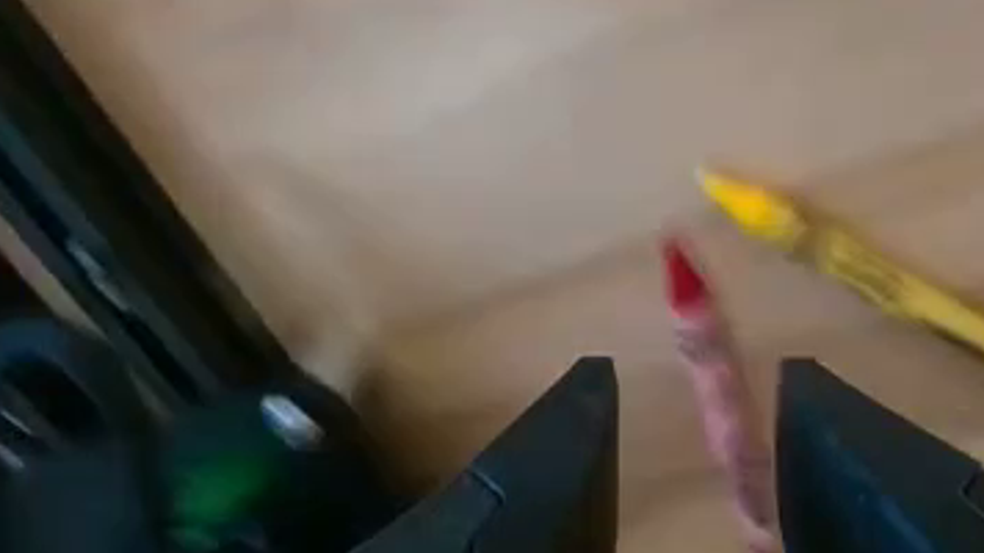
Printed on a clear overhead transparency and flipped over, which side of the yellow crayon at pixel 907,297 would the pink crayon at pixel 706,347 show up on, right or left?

right

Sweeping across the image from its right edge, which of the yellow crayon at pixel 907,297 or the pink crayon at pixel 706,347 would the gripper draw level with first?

the yellow crayon

